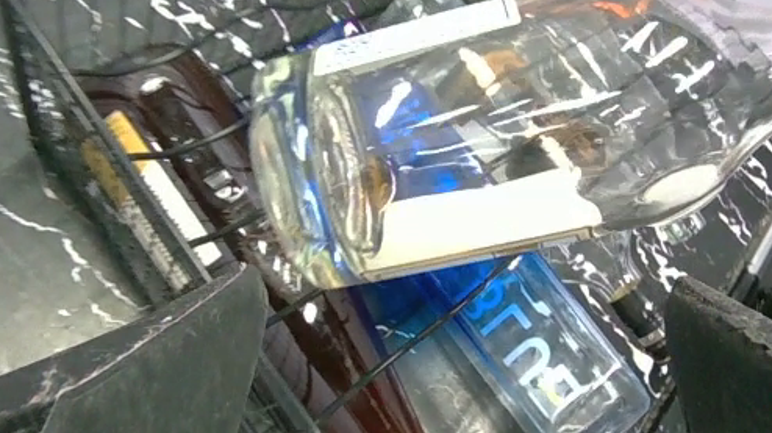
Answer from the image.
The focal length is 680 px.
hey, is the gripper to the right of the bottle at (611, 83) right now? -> no
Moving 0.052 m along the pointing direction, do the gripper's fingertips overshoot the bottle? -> no
